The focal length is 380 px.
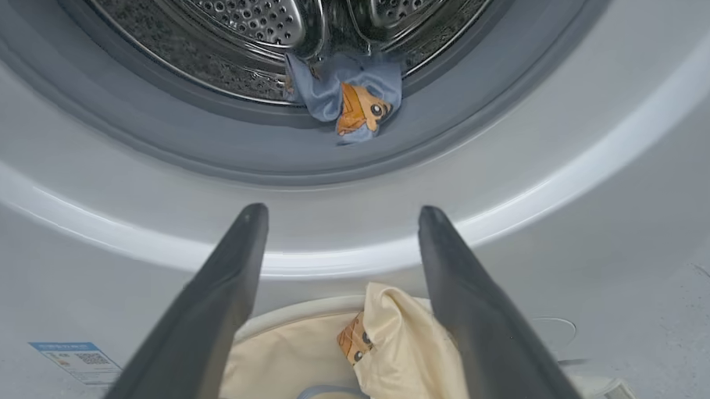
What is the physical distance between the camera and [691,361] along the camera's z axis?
1.473ft

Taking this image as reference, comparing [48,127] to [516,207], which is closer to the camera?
[48,127]

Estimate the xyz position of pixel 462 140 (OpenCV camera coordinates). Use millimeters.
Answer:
(65, -36, 231)

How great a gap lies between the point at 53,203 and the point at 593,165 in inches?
13.44

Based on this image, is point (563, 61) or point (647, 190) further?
point (647, 190)

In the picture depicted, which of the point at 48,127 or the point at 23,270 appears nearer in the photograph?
the point at 48,127

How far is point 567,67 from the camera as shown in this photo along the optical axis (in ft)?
0.652

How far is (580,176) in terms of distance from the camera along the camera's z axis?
236 millimetres

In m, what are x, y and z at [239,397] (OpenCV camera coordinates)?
(-0.094, 0.161, 0.318)

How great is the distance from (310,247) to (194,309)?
0.216 m

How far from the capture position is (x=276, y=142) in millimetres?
243

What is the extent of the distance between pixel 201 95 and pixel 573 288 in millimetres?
325

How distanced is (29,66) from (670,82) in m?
0.336

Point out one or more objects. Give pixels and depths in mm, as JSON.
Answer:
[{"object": "blue sticker", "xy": [77, 362], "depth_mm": 387}]

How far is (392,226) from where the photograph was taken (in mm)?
281

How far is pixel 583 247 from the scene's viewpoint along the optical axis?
0.277 meters

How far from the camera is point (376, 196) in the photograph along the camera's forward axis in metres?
0.262

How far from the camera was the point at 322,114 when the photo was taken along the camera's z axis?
0.252 meters
